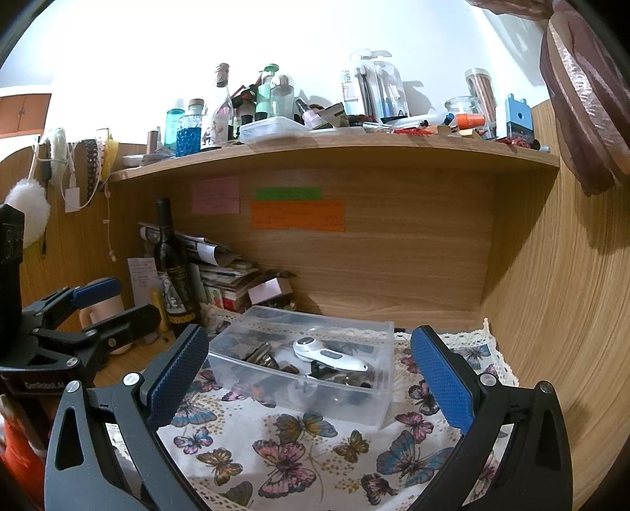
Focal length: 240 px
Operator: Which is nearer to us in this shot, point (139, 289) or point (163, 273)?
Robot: Looks like point (163, 273).
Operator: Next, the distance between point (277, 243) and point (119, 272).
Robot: They're about 38 centimeters apart.
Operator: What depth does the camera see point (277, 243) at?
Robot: Point (277, 243) sits about 53 centimeters away.
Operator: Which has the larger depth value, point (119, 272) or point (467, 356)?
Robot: Point (119, 272) is deeper.
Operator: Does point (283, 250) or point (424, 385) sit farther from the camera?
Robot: Point (283, 250) sits farther back.
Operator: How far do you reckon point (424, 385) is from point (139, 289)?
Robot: It's about 61 centimeters.
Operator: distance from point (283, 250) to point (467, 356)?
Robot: My estimate is 44 centimeters.
